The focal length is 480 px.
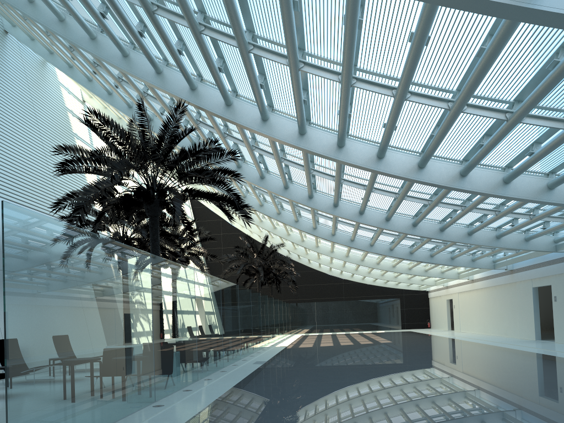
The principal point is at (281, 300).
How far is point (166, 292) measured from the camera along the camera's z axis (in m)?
9.32

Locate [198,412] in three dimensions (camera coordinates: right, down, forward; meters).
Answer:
(-1.33, 1.77, 7.58)

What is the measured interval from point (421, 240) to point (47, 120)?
16.4m

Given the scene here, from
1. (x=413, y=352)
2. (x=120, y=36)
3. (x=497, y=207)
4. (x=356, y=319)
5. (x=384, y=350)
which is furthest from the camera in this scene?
(x=356, y=319)

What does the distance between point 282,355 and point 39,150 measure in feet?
40.9

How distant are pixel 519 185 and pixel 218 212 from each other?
112ft

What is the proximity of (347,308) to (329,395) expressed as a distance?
3208 cm

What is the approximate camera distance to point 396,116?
876 cm

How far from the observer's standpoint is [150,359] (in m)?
8.33

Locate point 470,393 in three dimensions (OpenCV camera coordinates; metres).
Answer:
(3.25, 1.60, 8.29)

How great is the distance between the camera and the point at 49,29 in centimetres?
1202

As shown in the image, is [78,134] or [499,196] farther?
[78,134]

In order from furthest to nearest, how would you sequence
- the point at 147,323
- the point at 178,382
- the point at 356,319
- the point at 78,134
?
the point at 356,319 > the point at 78,134 > the point at 178,382 > the point at 147,323

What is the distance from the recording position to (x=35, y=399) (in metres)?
5.04

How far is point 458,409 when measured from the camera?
6.99 meters

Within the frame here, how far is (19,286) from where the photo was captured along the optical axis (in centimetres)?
486

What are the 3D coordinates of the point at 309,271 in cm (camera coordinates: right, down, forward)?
(239, -255, 4211)

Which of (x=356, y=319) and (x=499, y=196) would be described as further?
(x=356, y=319)

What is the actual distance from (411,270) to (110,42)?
70.0 feet

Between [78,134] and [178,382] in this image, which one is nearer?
[178,382]

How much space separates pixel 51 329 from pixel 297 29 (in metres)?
5.99

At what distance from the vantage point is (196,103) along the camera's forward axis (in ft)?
37.8

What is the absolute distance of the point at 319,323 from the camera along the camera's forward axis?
40583 mm
